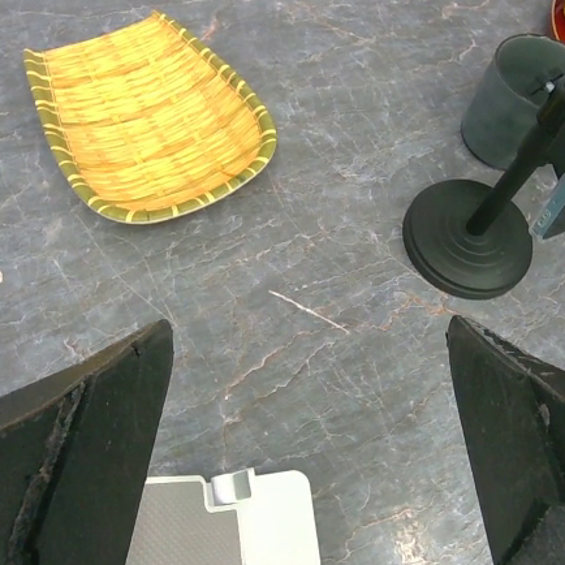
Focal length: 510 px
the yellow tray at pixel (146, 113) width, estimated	16.8 centimeters
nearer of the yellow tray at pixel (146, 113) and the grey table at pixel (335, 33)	The yellow tray
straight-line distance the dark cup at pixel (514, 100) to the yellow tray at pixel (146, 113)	31.2 centimeters
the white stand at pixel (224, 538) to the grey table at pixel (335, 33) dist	47.9 centimeters
